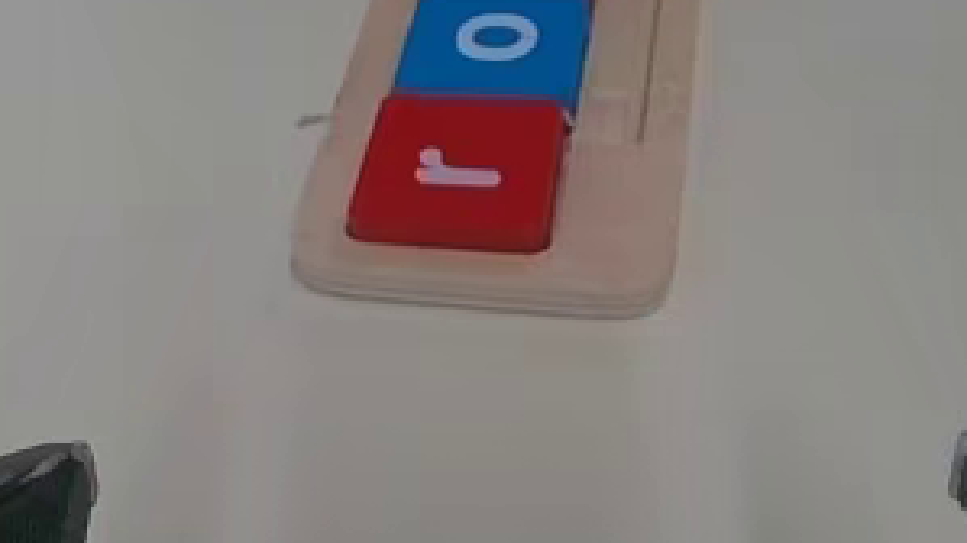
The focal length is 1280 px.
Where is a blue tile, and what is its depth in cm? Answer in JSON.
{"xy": [480, 37], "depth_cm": 21.5}
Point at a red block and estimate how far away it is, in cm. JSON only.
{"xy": [460, 172], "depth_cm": 19.5}
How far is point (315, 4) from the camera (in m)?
0.24
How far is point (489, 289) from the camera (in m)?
0.19
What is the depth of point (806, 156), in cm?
20.1
